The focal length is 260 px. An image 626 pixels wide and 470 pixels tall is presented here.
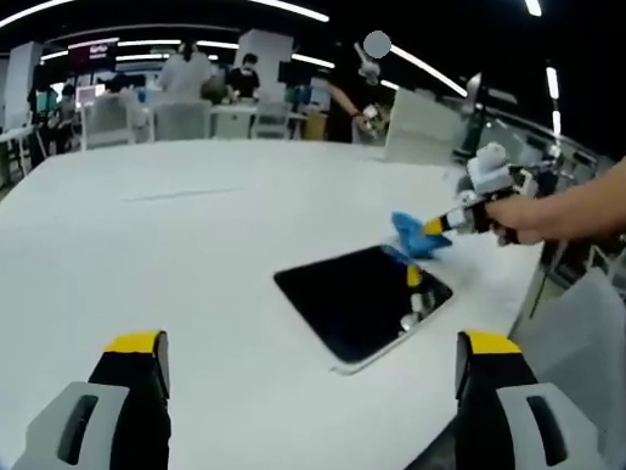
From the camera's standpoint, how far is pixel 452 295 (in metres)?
0.346

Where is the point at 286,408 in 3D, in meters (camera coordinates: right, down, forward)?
(-0.021, 0.147, 0.182)

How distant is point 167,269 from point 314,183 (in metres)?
0.488

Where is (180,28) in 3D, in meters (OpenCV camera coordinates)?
(-2.674, -4.135, 3.444)

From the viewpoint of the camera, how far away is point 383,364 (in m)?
0.237

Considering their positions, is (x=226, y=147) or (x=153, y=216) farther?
(x=226, y=147)

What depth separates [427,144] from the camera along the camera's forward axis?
4.161ft

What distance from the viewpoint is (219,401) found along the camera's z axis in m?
0.174

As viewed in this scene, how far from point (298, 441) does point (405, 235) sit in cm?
37.1

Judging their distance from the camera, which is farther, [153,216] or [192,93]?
[192,93]

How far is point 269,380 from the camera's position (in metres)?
0.204

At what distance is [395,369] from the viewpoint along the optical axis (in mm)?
232

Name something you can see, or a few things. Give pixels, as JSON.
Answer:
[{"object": "dark rectangular mirror", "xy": [362, 297]}]

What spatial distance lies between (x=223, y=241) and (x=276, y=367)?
0.225 m

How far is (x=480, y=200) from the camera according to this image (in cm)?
33.3

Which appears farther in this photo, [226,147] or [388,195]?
[226,147]

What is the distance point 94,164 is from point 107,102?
134.2 cm

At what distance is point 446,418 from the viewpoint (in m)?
0.178
